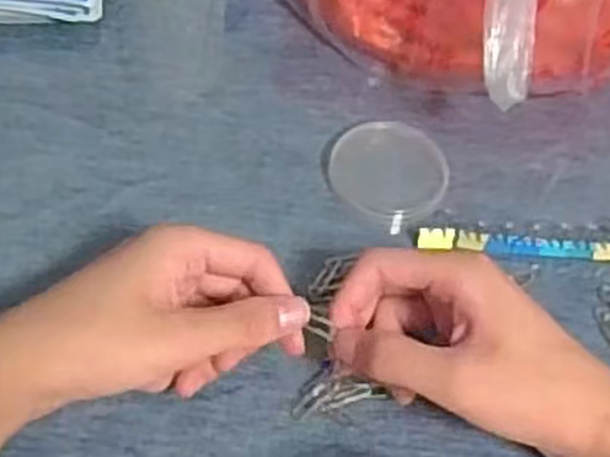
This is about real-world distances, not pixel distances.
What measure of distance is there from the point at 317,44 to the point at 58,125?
17.9 centimetres

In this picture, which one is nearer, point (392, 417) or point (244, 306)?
point (244, 306)

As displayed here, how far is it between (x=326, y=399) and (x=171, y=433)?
75 mm

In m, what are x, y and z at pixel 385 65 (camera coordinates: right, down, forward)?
(0.052, -0.105, 0.582)

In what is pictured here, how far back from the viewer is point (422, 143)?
542 millimetres

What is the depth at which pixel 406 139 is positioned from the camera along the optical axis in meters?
0.541

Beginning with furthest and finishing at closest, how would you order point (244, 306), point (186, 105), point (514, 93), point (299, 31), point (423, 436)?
point (299, 31) > point (186, 105) > point (514, 93) > point (423, 436) > point (244, 306)

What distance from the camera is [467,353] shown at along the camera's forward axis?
39.4 cm

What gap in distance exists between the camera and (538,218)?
52.5 cm

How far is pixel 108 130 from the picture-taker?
0.534 m

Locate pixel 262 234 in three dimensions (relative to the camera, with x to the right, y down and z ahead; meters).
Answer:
(-0.024, 0.003, 0.503)

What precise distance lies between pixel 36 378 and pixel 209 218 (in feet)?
0.521

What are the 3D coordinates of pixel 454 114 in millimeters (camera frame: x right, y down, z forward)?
(94, -72, 572)

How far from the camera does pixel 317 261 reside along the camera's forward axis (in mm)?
491

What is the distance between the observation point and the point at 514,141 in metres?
0.566

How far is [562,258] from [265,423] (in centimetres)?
19.2

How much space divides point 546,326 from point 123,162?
0.831ft

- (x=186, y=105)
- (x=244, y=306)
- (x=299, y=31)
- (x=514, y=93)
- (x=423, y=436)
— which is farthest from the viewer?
(x=299, y=31)

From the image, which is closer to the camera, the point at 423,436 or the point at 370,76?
the point at 423,436

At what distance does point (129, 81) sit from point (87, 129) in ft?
0.154

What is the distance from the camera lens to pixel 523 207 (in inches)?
20.81

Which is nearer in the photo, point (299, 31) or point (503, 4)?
point (503, 4)

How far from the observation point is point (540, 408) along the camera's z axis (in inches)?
15.29
